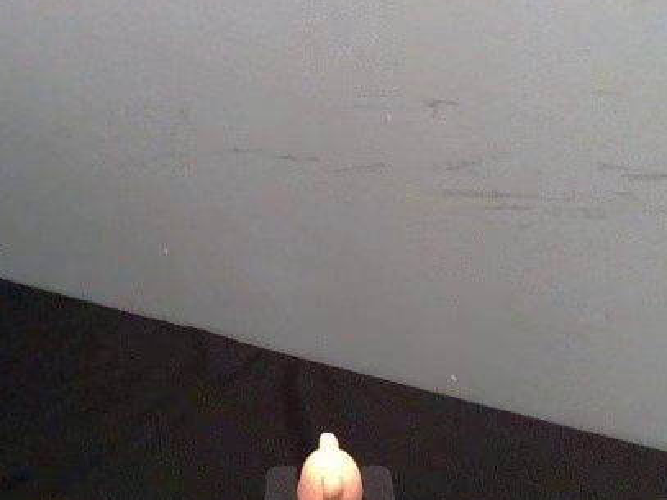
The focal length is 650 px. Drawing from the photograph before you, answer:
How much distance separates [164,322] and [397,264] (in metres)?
0.267

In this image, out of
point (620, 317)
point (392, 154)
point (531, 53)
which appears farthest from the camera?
point (392, 154)

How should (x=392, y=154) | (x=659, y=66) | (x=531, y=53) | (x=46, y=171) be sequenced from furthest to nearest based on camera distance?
(x=46, y=171), (x=392, y=154), (x=531, y=53), (x=659, y=66)

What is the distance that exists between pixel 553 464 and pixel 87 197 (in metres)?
0.488

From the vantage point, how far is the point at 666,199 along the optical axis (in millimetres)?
384

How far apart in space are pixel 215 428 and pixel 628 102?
13.52 inches

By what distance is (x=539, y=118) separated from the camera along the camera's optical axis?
1.325 feet

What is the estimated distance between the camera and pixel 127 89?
1.850 feet

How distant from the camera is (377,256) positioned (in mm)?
495

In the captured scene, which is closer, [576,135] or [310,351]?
[576,135]

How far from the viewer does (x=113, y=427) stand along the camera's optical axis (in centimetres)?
47.4

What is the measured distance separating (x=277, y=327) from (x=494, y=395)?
195mm

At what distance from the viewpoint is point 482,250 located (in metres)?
0.451

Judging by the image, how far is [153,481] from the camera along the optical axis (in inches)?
16.45

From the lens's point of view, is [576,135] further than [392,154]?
No

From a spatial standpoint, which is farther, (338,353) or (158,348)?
(158,348)

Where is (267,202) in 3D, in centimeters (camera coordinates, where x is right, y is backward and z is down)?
(-5.4, -52.9, -3.8)

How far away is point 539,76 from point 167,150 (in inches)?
12.48

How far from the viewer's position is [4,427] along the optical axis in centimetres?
48.0

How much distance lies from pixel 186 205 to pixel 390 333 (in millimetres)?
216

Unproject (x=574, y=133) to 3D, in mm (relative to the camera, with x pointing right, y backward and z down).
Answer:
(144, -397, -69)

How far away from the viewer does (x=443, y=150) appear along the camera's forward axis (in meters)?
0.441

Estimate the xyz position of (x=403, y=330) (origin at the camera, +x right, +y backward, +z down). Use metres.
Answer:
(0.055, -0.507, 0.063)
